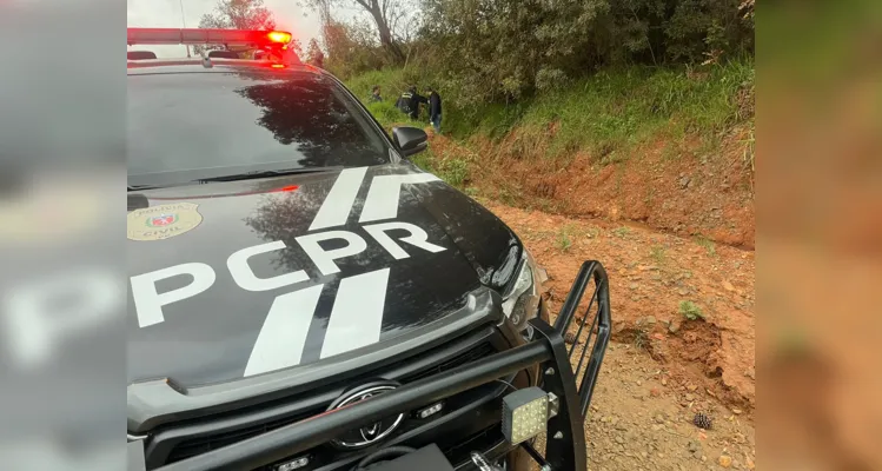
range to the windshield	284 centimeters
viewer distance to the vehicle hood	202 centimeters
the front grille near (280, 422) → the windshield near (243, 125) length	150 centimeters
